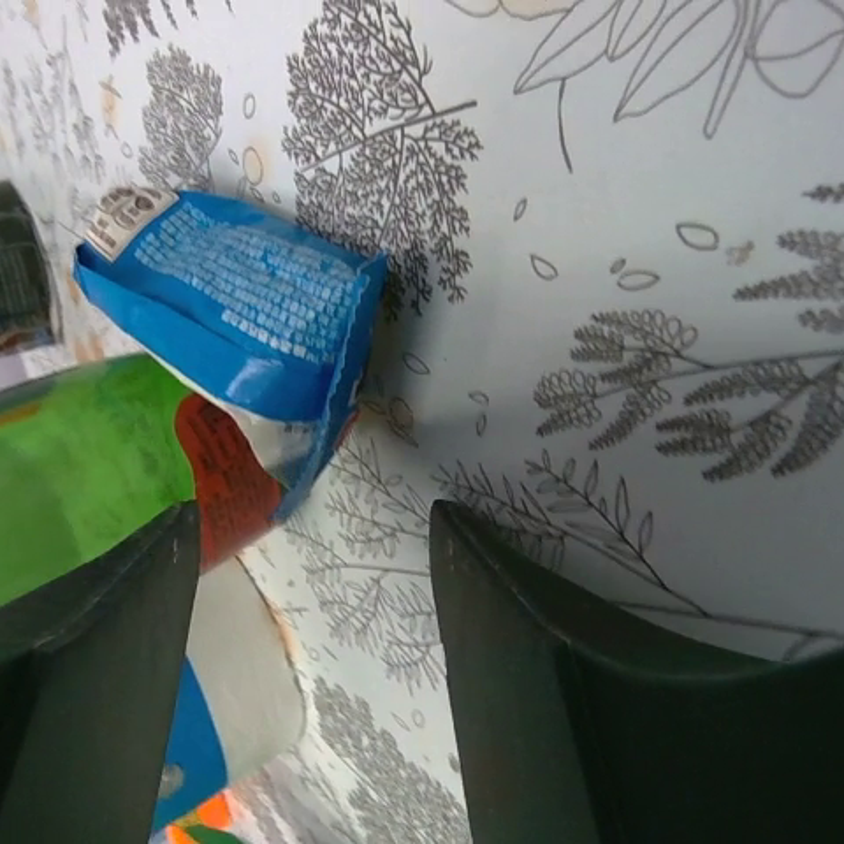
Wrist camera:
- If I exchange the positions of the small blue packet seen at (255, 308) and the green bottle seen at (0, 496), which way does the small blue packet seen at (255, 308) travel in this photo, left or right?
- left
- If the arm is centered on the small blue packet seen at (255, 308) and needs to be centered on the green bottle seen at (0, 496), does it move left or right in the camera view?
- left
